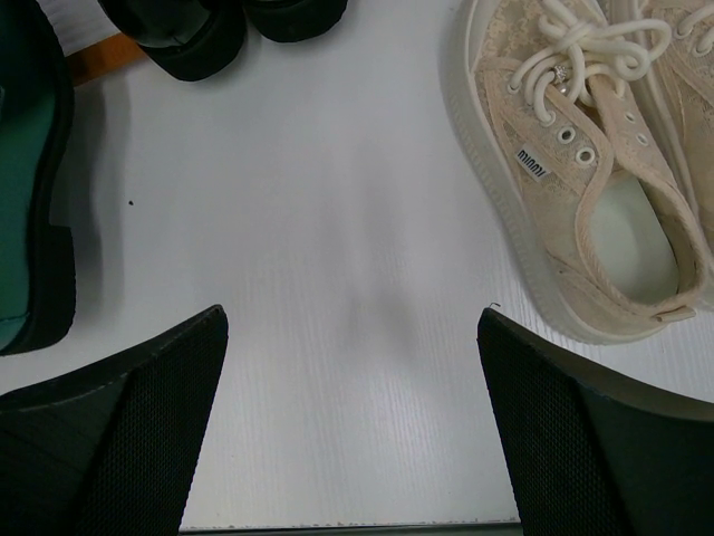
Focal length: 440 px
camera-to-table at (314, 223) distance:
0.322 m
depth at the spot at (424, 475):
0.304 m
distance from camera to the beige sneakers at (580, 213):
0.219 m
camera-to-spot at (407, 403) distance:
0.307 m
